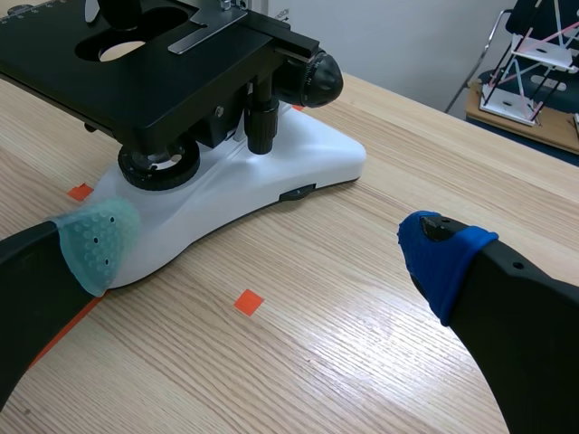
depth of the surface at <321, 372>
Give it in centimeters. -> About 28.1 centimeters
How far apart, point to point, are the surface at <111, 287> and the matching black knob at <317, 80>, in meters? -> About 0.239 meters
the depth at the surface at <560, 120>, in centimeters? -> About 117.5 centimeters
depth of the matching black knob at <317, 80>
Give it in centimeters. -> About 27.9 centimeters
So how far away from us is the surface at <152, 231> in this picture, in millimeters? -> About 276 millimeters
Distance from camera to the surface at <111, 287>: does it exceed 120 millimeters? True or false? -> True
